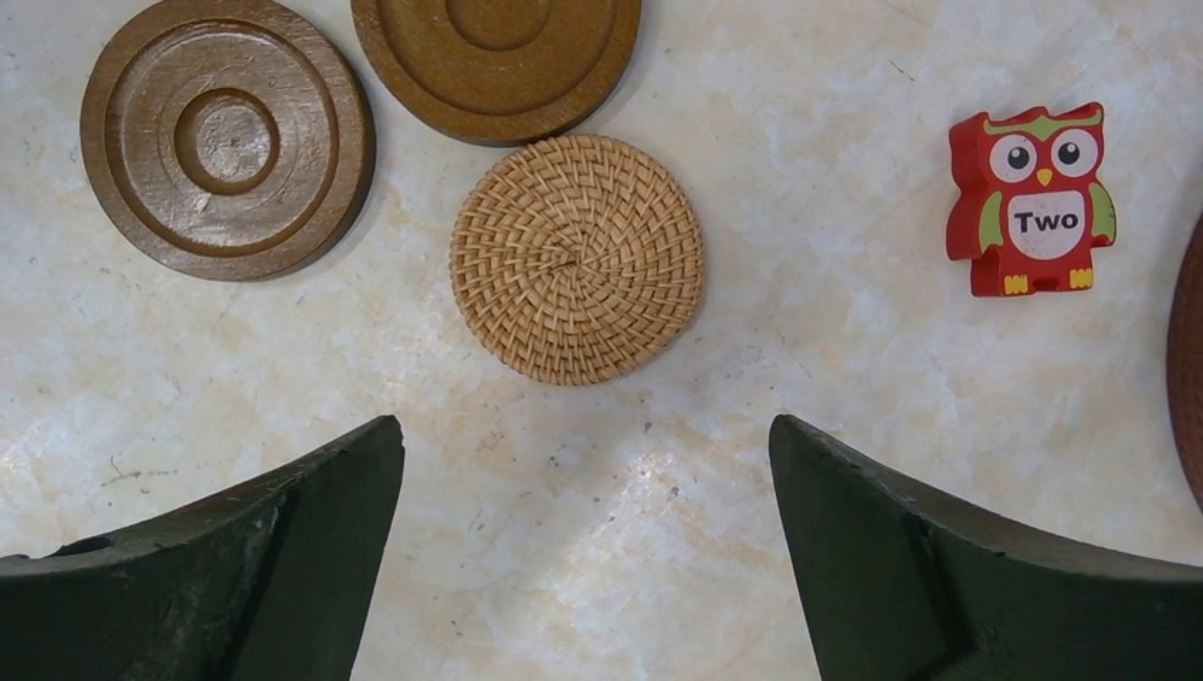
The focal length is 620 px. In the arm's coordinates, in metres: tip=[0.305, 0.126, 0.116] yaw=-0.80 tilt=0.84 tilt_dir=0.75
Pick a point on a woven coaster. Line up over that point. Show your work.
Woven coaster: at (578, 258)
Going straight down, the gripper lands at: (585, 389)
Gap right in the image ≈ -0.003 m
Gap up in the image ≈ 0.052 m
Image right, in the arm's axes = (cos(yaw), sin(yaw)) = (cos(-0.80), sin(-0.80)) = (0.697, -0.717)
Image up, in the arm's axes = (-sin(yaw), cos(yaw)) = (0.717, 0.697)
Move = gap right × image right + gap up × image up = -0.003 × (0.697, -0.717) + 0.052 × (0.717, 0.697) = (0.035, 0.038) m
Goal = tip + move = (0.305, 0.126) + (0.035, 0.038) = (0.340, 0.164) m
Length of the move = √(0.035² + 0.038²) = 0.052 m
Lined up before the move (within 0.02 m)? 0.052 ≥ 0.02, so no
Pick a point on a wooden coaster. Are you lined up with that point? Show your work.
Wooden coaster: at (497, 50)
Going straight down, the gripper lands at: (585, 389)
Gap right in the image ≈ -0.035 m
Gap up in the image ≈ 0.132 m
Image right, in the arm's axes = (cos(yaw), sin(yaw)) = (cos(-0.80), sin(-0.80)) = (0.697, -0.717)
Image up, in the arm's axes = (-sin(yaw), cos(yaw)) = (0.717, 0.697)
Move = gap right × image right + gap up × image up = -0.035 × (0.697, -0.717) + 0.132 × (0.717, 0.697) = (0.070, 0.117) m
Goal = tip + move = (0.305, 0.126) + (0.070, 0.117) = (0.375, 0.243) m
Length of the move = √(0.070² + 0.117²) = 0.136 m
Lined up (within 0.02 m)? 0.136 ≥ 0.02, so no
